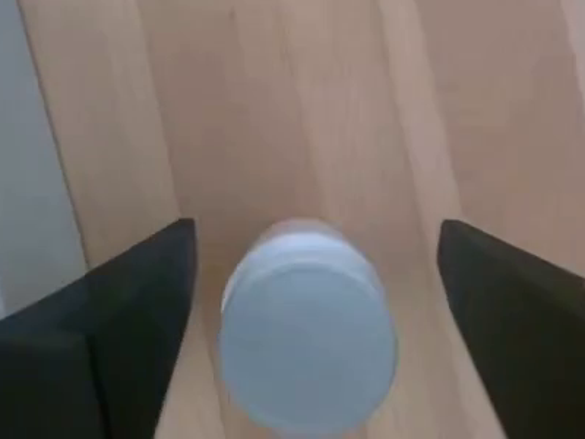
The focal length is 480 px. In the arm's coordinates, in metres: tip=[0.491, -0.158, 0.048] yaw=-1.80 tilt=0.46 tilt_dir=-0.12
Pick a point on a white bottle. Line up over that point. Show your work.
White bottle: pixel (306, 329)
Spot straight below the gripper: (317, 254)
Offset right in the picture ≈ -0.003 m
Offset up in the picture ≈ -0.013 m
Picture right, in the arm's axes = (cos(yaw), sin(yaw)) = (cos(-1.80), sin(-1.80)) = (-0.227, -0.974)
Picture up, in the arm's axes = (-sin(yaw), cos(yaw)) = (0.974, -0.227)
Move = offset right · picture right + offset up · picture up = -0.003 · (-0.227, -0.974) + (-0.013) · (0.974, -0.227) = (-0.012, 0.006) m
Target = tip + move = (0.491, -0.158) + (-0.012, 0.006) = (0.479, -0.152) m
Length of the move = √((-0.012)² + 0.006²) = 0.013 m
Lined up before moving (within 0.02 m)? 0.013 < 0.02, so yes
